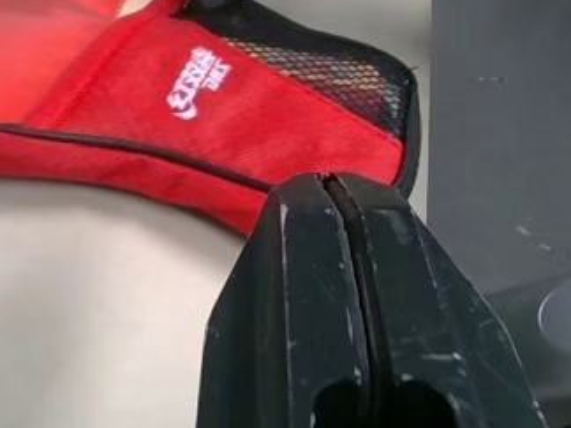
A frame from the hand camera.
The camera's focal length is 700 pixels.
Distance from camera: which is greater, the spot at pixel (x=288, y=258) or the spot at pixel (x=141, y=2)? spot at pixel (x=141, y=2)
Could you estimate how far the spot at pixel (x=221, y=129) is from the camera? Answer in meters. Number only. 0.233
The spot at pixel (x=409, y=108): less than 0.66 metres from camera? Yes
Which of the spot at pixel (x=219, y=326) and the spot at pixel (x=212, y=39) is at the front, depth-wise? spot at pixel (x=219, y=326)
is the spot at pixel (x=23, y=6) closer than 0.11 metres to the camera No
Next, the distance between the spot at pixel (x=23, y=6) and the spot at pixel (x=221, y=129). Answer in meters. Number only. 0.098
How far apart, point to point, are the spot at pixel (x=409, y=108) and the spot at pixel (x=219, y=326)? Answer in meters. Number only. 0.219
